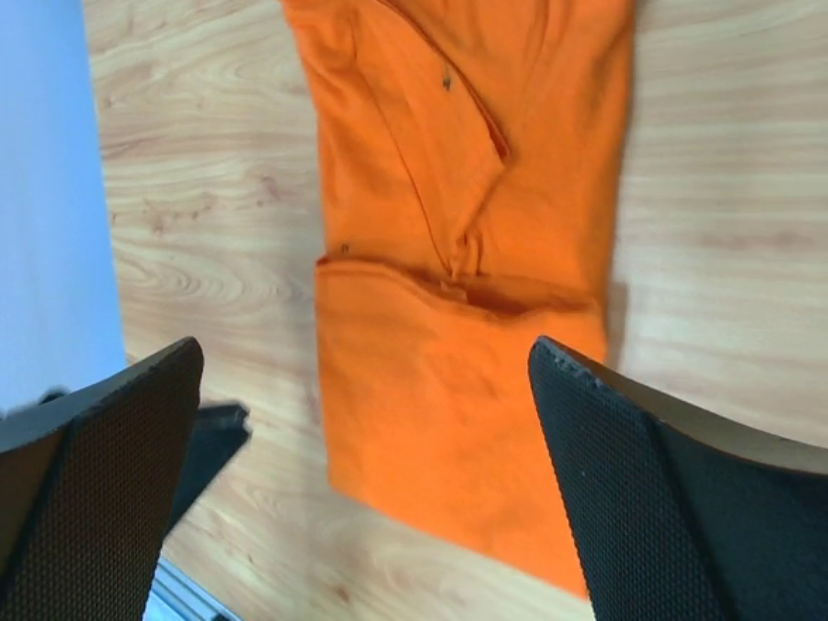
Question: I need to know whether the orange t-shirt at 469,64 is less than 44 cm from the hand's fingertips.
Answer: Yes.

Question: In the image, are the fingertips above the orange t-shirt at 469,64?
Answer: No.

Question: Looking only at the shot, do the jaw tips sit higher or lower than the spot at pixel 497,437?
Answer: Higher.

